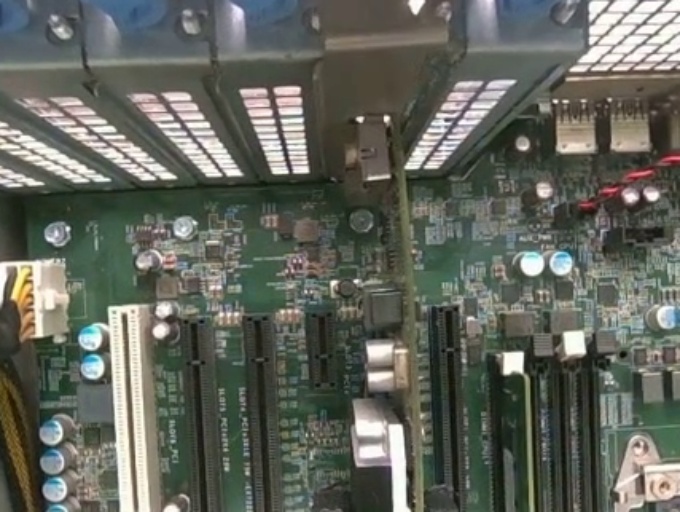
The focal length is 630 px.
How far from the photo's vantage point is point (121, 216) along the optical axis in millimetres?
210

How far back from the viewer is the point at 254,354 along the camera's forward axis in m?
0.20

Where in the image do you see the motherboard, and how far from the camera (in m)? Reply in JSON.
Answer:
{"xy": [279, 382], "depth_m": 0.207}

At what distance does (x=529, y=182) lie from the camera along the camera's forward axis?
213mm

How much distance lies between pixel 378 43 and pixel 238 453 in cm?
14.9

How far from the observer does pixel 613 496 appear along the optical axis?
20.4cm

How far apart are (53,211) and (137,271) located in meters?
0.03

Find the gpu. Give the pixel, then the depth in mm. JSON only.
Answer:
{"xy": [389, 461], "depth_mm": 134}

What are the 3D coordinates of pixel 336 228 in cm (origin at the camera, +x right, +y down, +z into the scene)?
(-0.1, -0.9, 21.1)

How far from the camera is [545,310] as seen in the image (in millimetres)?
210

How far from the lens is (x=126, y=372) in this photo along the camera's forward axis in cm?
19.6

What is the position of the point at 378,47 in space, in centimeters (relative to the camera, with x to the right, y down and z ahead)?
(0.6, -3.2, 10.1)

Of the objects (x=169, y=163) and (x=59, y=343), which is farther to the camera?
(x=59, y=343)

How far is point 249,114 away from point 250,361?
0.10 meters

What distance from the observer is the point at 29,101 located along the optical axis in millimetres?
119

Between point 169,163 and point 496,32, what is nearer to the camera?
point 496,32

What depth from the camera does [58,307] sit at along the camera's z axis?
198 millimetres

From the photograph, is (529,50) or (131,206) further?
(131,206)

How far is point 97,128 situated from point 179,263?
7.8cm
